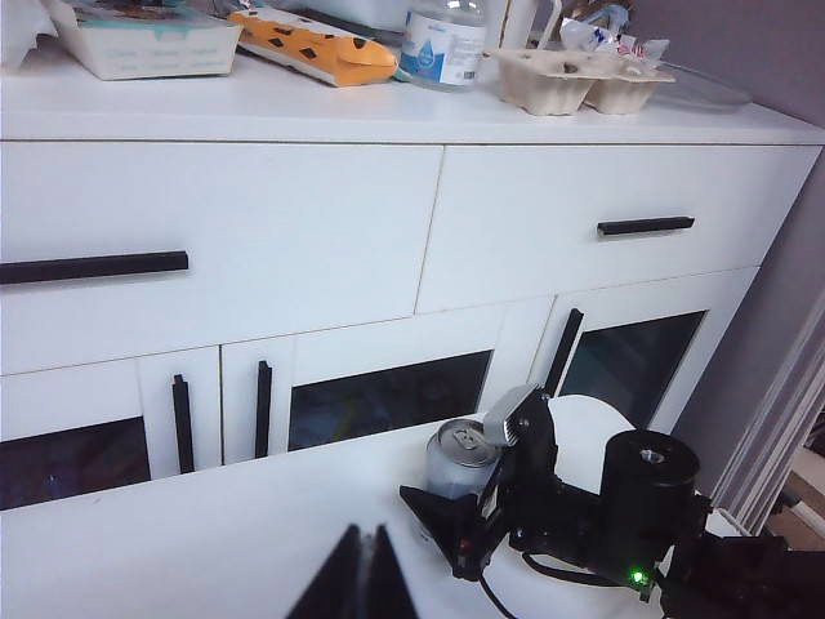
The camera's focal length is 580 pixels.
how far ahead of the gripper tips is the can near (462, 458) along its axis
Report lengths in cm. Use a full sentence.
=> Only counting the approach direction, the can near (462, 458) is forward of the fingertip plane by 28.7 cm.
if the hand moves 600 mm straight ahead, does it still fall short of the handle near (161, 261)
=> no
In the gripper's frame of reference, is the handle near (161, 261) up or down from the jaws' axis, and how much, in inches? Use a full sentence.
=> The up/down offset of the handle near (161, 261) from the tool axis, in gripper coordinates, is 4.4 in down.
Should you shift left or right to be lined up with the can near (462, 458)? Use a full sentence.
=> Relative to the end effector, the can near (462, 458) falls on the right.
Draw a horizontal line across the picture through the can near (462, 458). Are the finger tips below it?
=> Yes.
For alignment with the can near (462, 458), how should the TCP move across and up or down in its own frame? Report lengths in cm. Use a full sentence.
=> To center the can near (462, 458) on the tool axis, the gripper moves 3.7 cm to the right and 25.0 cm down.
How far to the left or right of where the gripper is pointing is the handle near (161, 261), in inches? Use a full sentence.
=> The horizontal offset in the image from the tool tip to the handle near (161, 261) is 7.9 in to the left.
